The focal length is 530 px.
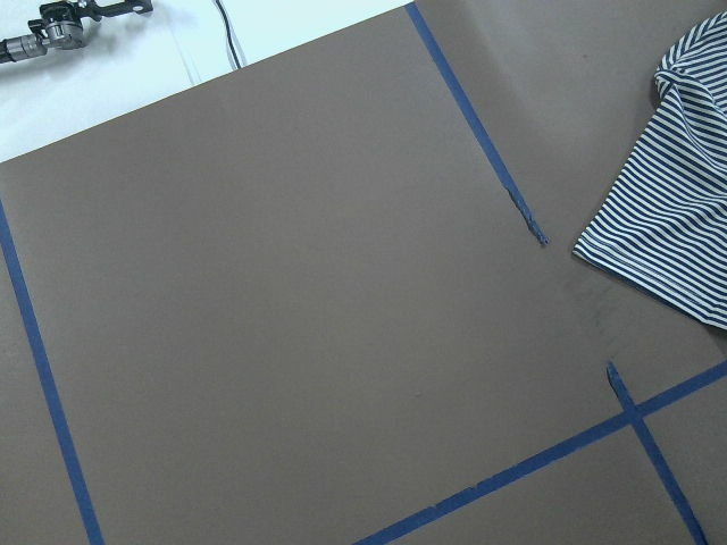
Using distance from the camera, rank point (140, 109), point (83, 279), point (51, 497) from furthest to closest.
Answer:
point (140, 109) → point (83, 279) → point (51, 497)

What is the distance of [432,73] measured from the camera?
0.469 metres

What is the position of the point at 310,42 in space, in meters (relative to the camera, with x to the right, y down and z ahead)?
(-0.048, -0.211, 0.477)

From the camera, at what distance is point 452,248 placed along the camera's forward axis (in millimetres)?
433

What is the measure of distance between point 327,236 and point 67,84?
0.366m

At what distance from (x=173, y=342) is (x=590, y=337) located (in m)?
0.328

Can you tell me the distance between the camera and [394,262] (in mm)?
430

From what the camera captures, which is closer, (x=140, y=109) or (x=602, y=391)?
(x=602, y=391)

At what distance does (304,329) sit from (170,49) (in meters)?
0.374

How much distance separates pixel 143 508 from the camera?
0.390 metres

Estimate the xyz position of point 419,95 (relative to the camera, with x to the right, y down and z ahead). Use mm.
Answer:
(49, -158, 464)

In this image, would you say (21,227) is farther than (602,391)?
Yes

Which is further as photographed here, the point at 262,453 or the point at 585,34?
the point at 585,34

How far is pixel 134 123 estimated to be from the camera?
460 mm

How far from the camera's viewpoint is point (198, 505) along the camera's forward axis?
390mm

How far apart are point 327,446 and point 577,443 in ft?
0.618

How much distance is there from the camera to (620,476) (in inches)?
15.44

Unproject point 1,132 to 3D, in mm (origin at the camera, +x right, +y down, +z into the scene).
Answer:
(-386, -153, 560)

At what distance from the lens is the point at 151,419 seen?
0.404 meters

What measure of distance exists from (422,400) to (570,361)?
0.120m

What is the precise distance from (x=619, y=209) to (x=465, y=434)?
0.226 metres

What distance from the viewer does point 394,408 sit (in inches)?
15.93

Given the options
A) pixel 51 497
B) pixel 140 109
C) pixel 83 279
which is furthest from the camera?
pixel 140 109
